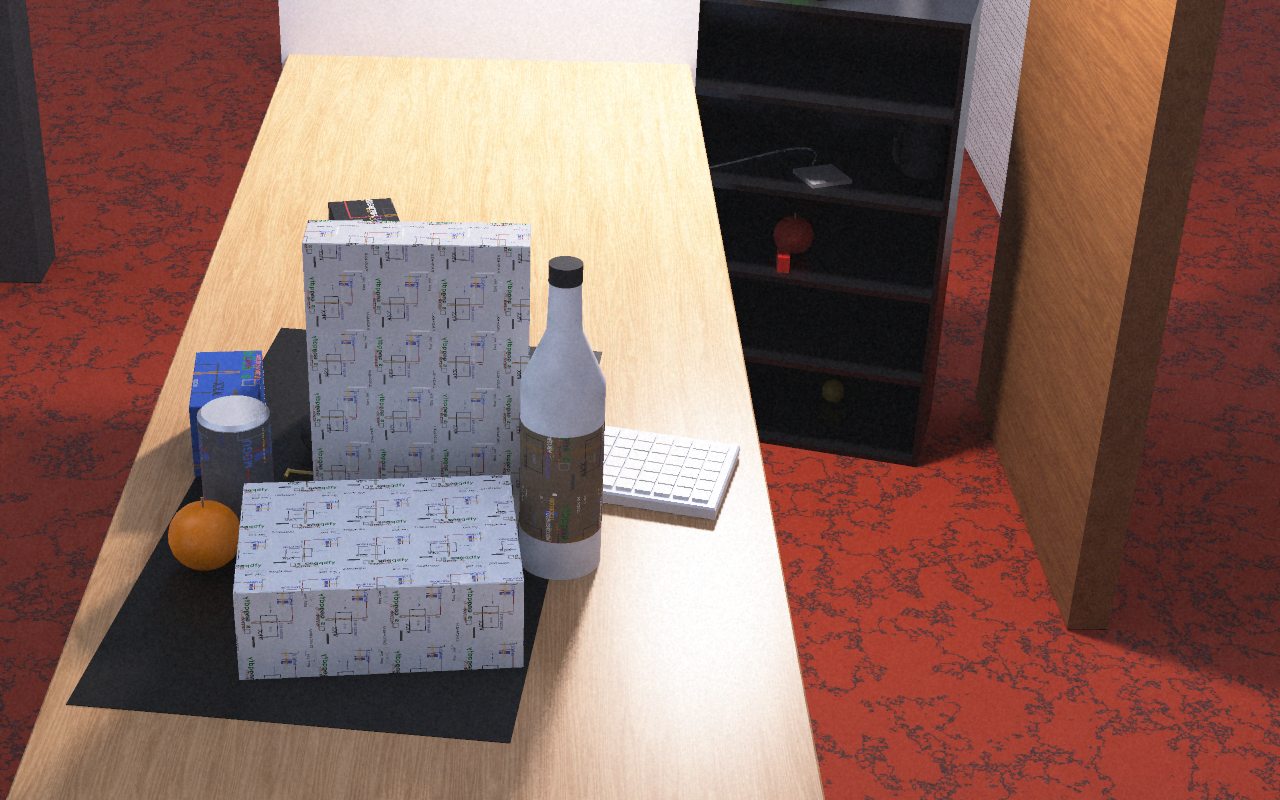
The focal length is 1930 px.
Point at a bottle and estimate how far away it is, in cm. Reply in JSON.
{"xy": [562, 438], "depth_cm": 169.5}
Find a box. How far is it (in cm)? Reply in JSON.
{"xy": [416, 347], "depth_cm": 172.6}
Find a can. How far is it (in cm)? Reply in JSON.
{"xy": [234, 448], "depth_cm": 175.4}
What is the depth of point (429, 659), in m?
1.631
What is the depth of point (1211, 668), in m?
2.981
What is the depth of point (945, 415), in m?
3.663
